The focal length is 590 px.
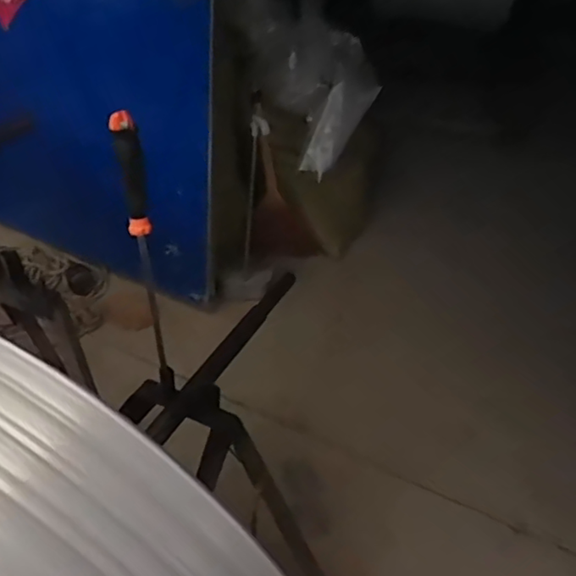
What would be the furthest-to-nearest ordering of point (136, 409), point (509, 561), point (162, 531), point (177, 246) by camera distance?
point (177, 246) > point (509, 561) > point (136, 409) > point (162, 531)

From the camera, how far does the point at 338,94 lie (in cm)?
232.0

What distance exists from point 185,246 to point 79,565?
62.66 inches

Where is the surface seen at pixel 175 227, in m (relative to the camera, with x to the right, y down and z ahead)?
(-0.380, -0.205, 2.014)

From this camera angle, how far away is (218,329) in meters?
2.01

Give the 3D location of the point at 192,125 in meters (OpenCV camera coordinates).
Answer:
(-0.293, -0.499, 1.828)

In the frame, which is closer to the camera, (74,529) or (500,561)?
(74,529)

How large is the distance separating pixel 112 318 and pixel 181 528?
5.323 feet

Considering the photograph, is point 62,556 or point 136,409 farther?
point 136,409

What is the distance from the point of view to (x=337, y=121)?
2314mm

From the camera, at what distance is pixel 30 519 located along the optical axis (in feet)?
1.64

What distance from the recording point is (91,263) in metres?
2.15

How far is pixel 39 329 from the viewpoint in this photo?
1.53 metres

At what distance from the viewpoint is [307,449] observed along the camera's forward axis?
1632 millimetres

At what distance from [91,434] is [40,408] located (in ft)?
0.18

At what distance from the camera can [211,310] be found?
2.06m

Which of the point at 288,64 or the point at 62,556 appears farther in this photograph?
the point at 288,64

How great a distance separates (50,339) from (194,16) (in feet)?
3.08

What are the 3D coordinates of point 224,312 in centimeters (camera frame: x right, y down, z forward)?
(-22.1, 8.6, 205.4)

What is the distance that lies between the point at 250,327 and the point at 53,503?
723 millimetres

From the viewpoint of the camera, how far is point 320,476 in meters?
1.63

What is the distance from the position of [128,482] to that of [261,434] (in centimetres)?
110.3

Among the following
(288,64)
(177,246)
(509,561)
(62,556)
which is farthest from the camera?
(288,64)
